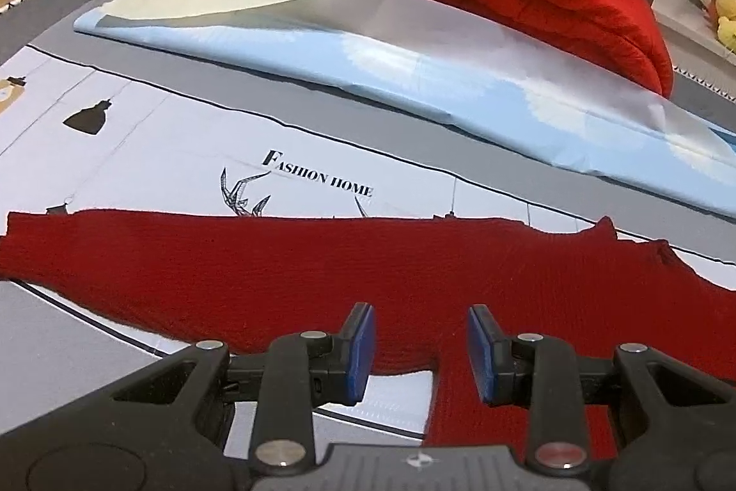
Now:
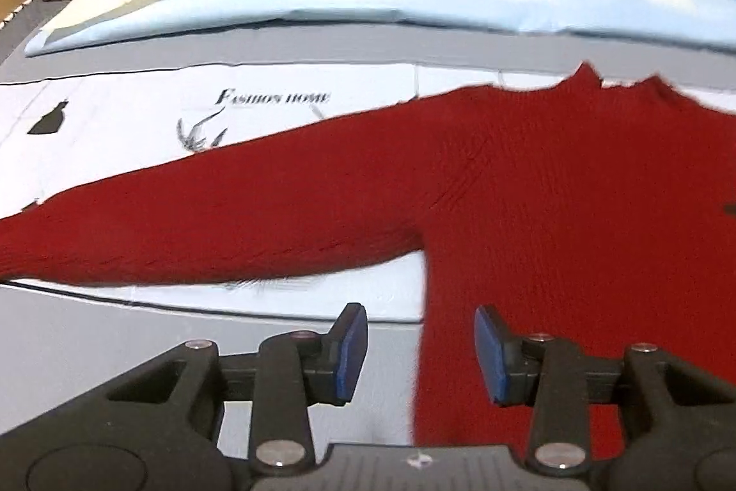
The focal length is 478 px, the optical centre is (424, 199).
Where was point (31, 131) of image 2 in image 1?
[68, 122]
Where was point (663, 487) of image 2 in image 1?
on the gripper
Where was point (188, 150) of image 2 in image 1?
[230, 208]
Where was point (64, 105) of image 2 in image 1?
[107, 106]
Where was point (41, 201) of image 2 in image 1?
[70, 210]
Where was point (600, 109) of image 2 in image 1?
[610, 264]
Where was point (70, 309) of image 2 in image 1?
[88, 336]
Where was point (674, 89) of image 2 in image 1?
[676, 256]
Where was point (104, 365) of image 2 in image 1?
hidden
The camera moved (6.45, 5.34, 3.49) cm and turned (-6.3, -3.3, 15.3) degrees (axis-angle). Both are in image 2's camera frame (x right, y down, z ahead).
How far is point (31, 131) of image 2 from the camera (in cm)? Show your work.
Same point in image 1: (68, 122)
Lens distortion: too large to triangulate
Estimated depth ≈ 43.4 cm
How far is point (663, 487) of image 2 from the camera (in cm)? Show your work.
Same point in image 1: it moves with the camera, so can't triangulate
Estimated depth ≈ 4.9 cm
